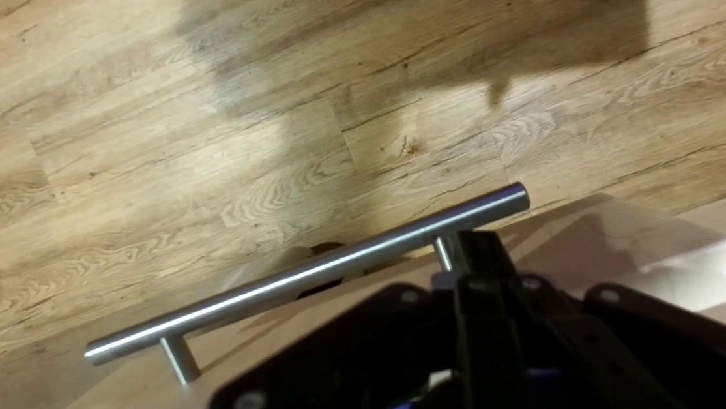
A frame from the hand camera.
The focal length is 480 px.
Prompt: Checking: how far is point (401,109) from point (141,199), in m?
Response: 0.580 meters

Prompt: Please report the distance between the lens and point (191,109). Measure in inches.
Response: 39.3 inches

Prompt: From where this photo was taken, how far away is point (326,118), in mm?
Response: 964 millimeters

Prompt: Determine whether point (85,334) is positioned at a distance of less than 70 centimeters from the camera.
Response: No

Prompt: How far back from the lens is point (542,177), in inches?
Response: 36.3 inches

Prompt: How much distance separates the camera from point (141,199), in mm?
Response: 1039 millimeters

